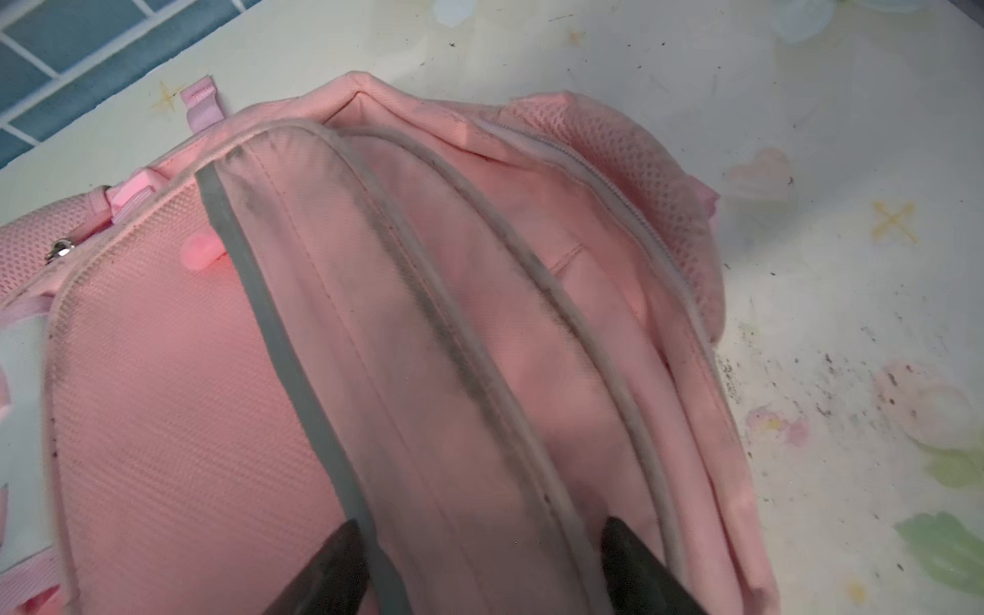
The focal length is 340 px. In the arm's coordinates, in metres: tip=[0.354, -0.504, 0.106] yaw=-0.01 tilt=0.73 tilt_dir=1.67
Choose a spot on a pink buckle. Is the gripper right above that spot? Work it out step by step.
Pink buckle: at (145, 182)
Where the gripper would land: (498, 475)
Error right in the picture ≈ -0.160 m
Error up in the picture ≈ 0.128 m
Picture right, in the arm's axes = (cos(yaw), sin(yaw)) = (cos(-0.01), sin(-0.01)) = (1.000, -0.010)
Picture up, in the arm's axes = (-sin(yaw), cos(yaw)) = (0.010, 1.000)
Move = error right × picture right + error up × picture up = -0.160 × (1.000, -0.010) + 0.128 × (0.010, 1.000) = (-0.159, 0.130) m
Goal = tip + move = (0.354, -0.504) + (-0.159, 0.130) = (0.195, -0.374) m
Length of the move = √((-0.159)² + 0.130²) = 0.205 m
Lined up (within 0.02 m)? 0.205 ≥ 0.02, so no
